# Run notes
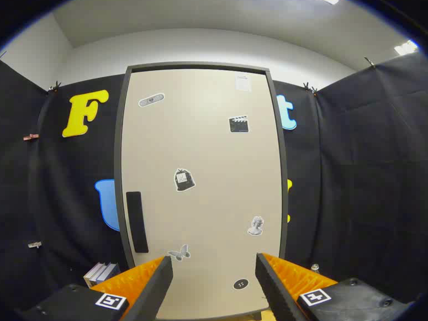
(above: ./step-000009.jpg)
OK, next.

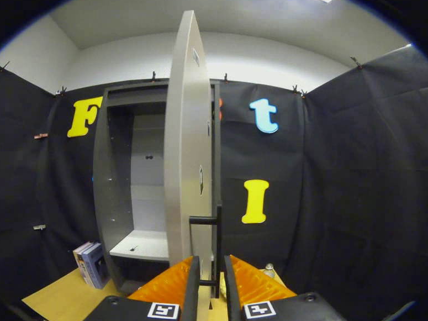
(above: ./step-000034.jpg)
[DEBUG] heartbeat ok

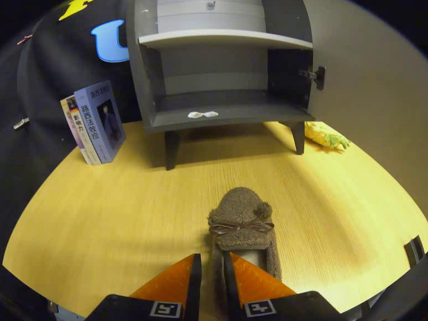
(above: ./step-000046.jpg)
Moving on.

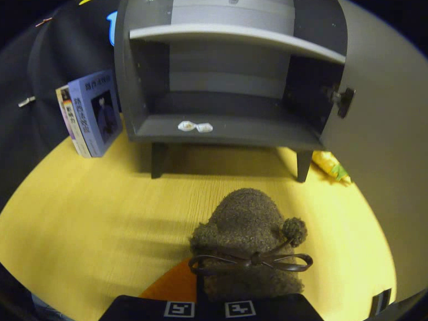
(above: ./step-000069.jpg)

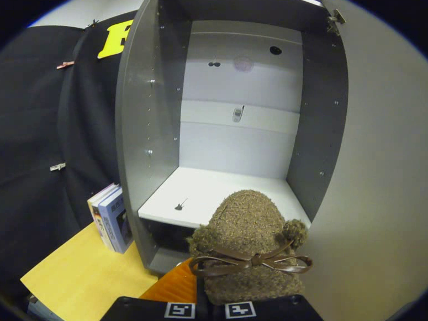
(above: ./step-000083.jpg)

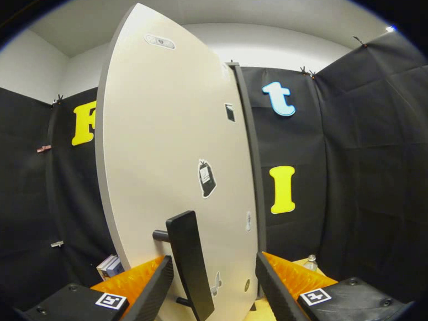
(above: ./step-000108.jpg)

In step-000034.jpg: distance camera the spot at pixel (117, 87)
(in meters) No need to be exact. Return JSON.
{"value_m": 0.49}
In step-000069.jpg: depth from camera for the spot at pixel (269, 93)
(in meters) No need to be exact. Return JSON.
{"value_m": 0.49}
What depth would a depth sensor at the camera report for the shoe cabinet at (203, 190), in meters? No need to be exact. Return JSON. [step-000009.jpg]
{"value_m": 0.37}
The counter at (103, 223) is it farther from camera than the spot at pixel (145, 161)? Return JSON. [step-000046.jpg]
{"value": false}
